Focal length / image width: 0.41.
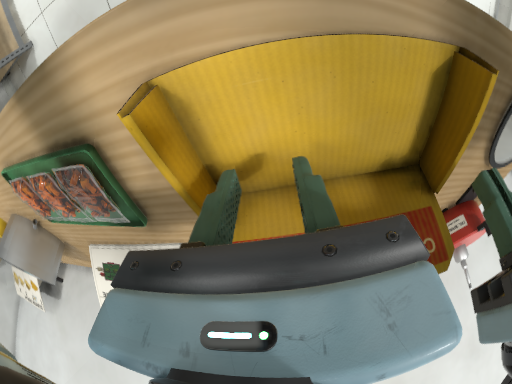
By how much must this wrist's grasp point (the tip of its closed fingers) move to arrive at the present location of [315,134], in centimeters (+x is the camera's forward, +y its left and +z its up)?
(3.2, -4.8, 4.1)

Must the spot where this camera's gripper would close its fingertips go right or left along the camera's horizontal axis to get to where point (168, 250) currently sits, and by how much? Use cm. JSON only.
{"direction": "left", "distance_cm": 4.0}

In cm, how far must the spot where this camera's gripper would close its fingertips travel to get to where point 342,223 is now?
11.0

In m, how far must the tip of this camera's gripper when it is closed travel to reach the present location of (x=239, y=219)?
0.099

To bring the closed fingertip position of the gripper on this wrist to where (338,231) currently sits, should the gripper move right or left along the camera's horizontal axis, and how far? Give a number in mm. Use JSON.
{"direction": "right", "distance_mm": 19}

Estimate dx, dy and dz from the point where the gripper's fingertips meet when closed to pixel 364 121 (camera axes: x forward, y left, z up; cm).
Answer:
(1.8, -9.4, 5.3)

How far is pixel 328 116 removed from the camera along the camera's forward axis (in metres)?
0.168

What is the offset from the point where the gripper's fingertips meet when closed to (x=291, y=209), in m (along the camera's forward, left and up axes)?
(0.077, -0.032, -0.032)

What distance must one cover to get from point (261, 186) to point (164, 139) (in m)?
0.130

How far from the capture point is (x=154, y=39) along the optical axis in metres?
0.108

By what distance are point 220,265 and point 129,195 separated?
253 mm

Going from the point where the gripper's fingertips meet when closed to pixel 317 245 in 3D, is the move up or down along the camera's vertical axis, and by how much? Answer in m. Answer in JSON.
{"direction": "down", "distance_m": 0.029}

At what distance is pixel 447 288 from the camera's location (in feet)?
1.378

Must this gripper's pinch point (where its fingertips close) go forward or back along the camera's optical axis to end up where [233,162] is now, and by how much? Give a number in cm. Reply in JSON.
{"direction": "forward", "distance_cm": 5.9}

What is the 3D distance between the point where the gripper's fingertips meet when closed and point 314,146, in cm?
7.4

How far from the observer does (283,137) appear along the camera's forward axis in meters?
0.187

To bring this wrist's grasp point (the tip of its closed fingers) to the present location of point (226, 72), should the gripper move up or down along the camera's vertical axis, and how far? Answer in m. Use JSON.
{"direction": "up", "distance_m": 0.074}

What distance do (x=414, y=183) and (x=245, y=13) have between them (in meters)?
0.250

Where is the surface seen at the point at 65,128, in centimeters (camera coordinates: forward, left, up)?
(15.3, 20.6, 6.9)

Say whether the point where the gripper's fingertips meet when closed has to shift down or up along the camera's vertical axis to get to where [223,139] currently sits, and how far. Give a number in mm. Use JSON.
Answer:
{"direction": "up", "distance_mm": 36}
